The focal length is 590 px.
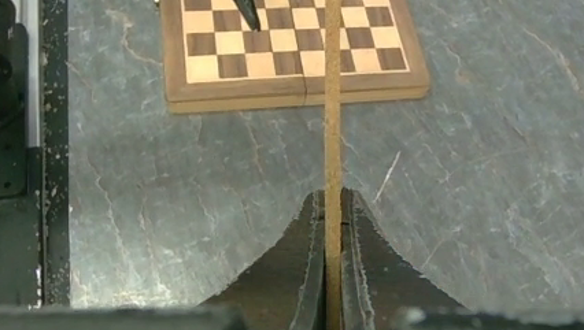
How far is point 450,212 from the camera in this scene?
0.608m

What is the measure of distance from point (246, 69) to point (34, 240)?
0.259 metres

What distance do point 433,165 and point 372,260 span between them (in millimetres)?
553

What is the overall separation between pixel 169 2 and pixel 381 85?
0.831 ft

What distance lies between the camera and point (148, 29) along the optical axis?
669 millimetres

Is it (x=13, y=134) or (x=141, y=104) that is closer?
(x=13, y=134)

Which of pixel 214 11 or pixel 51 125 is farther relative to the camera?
pixel 214 11

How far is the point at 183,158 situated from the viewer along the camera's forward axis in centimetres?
60.4

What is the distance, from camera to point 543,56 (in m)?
0.718

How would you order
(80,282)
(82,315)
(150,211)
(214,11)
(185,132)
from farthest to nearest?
1. (214,11)
2. (185,132)
3. (150,211)
4. (80,282)
5. (82,315)

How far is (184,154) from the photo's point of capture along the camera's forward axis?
606 mm

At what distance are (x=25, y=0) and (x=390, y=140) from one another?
42.9cm

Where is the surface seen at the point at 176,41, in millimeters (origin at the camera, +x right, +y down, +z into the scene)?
(-122, -132, 638)

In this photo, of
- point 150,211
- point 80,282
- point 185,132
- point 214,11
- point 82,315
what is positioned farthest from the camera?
point 214,11

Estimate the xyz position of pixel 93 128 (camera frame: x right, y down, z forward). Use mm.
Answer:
(-196, -38, 608)

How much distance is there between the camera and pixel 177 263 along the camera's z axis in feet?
1.827

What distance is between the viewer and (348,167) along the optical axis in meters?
0.618

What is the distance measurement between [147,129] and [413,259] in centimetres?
29.8

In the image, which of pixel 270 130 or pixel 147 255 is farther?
pixel 270 130

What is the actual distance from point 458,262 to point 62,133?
0.414 metres

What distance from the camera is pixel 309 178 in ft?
1.995

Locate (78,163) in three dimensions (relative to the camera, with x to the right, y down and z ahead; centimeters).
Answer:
(-20.4, -0.2, 59.0)

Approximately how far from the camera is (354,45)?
65.9cm
